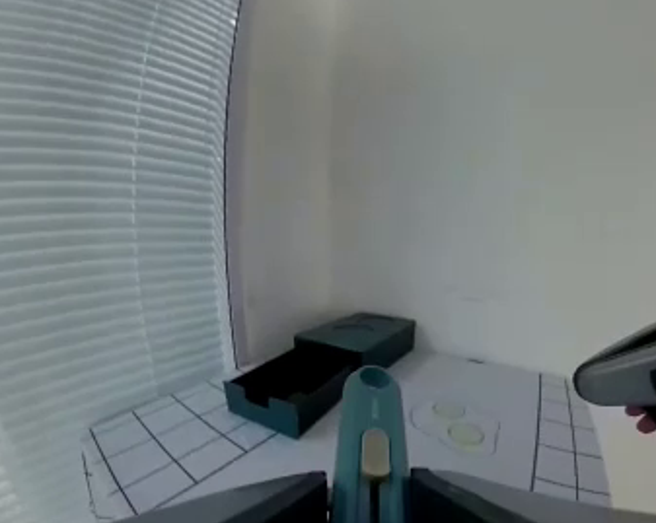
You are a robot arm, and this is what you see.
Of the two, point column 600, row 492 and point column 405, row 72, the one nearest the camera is point column 600, row 492.
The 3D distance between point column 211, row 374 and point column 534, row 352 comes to 25 inches.
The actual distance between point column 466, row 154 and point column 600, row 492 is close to 24 inches.
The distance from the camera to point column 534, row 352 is 19 inches.
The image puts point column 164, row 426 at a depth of 13 inches.
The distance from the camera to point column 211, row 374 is 20 inches.
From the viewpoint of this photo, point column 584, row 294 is 17 inches away.
